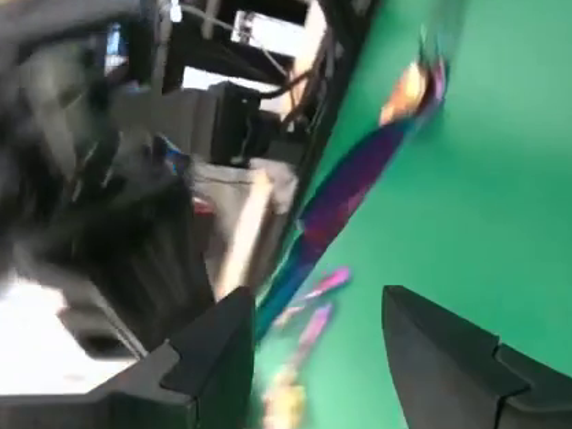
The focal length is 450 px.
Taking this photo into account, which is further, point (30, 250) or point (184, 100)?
point (184, 100)

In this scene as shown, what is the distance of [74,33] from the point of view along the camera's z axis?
10.6 cm

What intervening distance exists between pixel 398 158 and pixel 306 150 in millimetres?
159

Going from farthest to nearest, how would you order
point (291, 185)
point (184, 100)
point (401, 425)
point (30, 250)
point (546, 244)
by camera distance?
1. point (291, 185)
2. point (184, 100)
3. point (401, 425)
4. point (546, 244)
5. point (30, 250)

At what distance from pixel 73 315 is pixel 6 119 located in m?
0.071

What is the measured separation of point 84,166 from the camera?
13.3 centimetres

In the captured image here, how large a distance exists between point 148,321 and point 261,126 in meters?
0.386

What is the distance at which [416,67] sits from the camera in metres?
0.359

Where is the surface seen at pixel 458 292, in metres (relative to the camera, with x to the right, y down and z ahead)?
(0.119, 0.054, 0.305)

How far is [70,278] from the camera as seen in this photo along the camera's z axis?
0.446 ft

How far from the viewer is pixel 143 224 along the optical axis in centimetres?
14.8

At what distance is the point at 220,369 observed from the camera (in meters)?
0.064

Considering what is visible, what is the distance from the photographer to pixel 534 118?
10.28 inches

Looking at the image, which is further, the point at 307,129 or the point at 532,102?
the point at 307,129

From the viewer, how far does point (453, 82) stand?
0.325 meters

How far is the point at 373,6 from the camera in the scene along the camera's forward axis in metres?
0.430

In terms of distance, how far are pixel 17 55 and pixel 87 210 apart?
5.0cm

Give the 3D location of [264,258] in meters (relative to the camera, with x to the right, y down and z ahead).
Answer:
(-0.031, 0.061, 0.616)

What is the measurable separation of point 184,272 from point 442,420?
97 mm

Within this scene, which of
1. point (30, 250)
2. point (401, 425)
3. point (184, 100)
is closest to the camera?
point (30, 250)

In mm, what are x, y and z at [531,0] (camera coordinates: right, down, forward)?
(148, -129, 269)

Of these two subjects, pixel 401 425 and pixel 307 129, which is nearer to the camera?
pixel 401 425

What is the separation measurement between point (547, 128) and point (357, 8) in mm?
254
